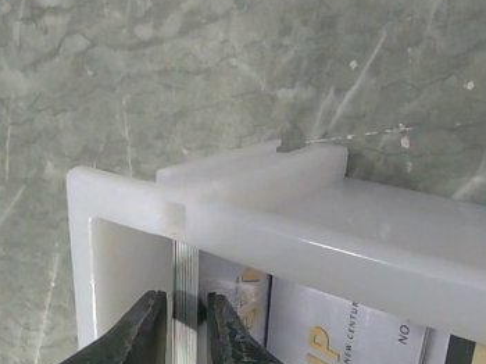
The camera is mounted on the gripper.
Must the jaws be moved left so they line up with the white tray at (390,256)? no
